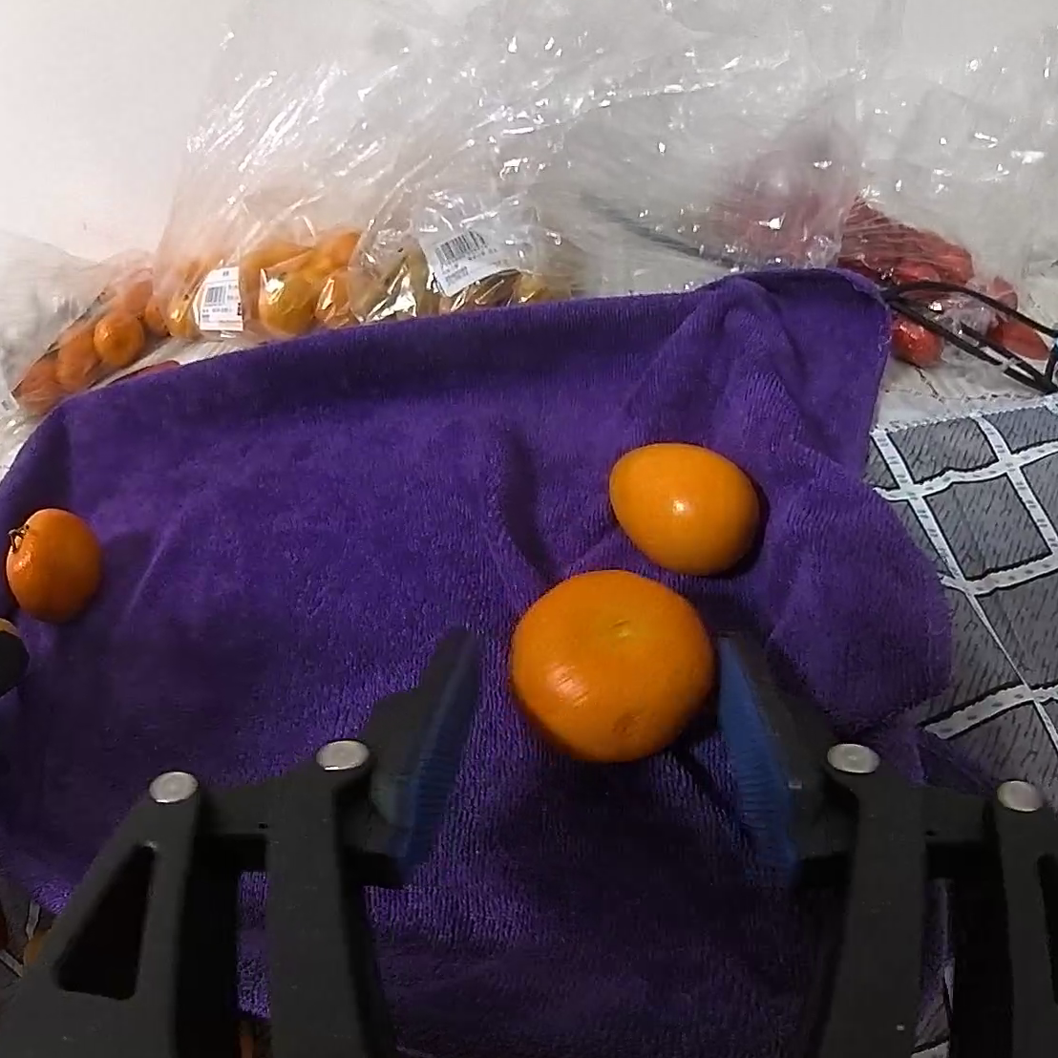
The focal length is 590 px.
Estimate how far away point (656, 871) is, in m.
0.100
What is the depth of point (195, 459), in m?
0.206
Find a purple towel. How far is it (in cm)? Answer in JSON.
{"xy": [302, 510], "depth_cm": 18.1}
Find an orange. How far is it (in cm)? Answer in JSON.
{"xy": [610, 656], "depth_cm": 9.9}
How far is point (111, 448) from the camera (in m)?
0.203
